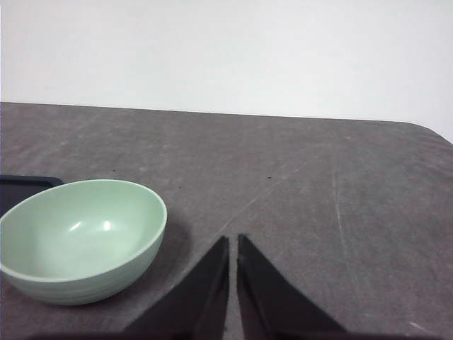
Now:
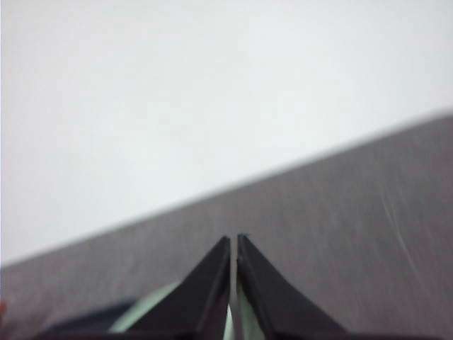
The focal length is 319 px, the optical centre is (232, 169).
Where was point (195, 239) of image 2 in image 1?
[141, 156]
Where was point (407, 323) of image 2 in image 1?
[322, 291]
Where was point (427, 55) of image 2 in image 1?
[420, 69]
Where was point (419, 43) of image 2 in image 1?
[419, 54]
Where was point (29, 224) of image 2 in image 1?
out of view
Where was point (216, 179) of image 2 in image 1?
[180, 107]
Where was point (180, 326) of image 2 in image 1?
on the gripper
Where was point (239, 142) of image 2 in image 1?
[217, 78]
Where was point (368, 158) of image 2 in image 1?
[331, 142]
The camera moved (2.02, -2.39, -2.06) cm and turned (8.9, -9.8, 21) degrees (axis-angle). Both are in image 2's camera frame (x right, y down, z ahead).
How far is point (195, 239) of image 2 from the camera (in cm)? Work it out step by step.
Same point in image 1: (141, 156)
Lens distortion: small
Corrected for the turn = (141, 156) rotated by (-8.9, 9.8, -21) degrees = (206, 228)
Disparity in x = 206 - 195 = 11 px
Pixels from centre = 206 - 232 = -26 px
Depth = (focal length · move right - pixels from centre · move ahead) / disparity = (319 · 2.02 - (-26) · (-2.06)) / 11 = (644.38 - 53.56) / 11 = 590.82 / 11 = 53.7 cm
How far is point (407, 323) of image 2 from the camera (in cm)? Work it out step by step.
Same point in image 1: (322, 291)
Lens distortion: small
Corrected for the turn = (322, 291) rotated by (-8.9, 9.8, -21) degrees = (447, 305)
Disparity in x = 447 - 407 = 40 px
Pixels from centre = 447 - 232 = 215 px
Depth = (focal length · move right - pixels from centre · move ahead) / disparity = (319 · 2.02 - 215 · (-2.06)) / 40 = (644.38 - (-442.9)) / 40 = 1087.28 / 40 = 27.2 cm
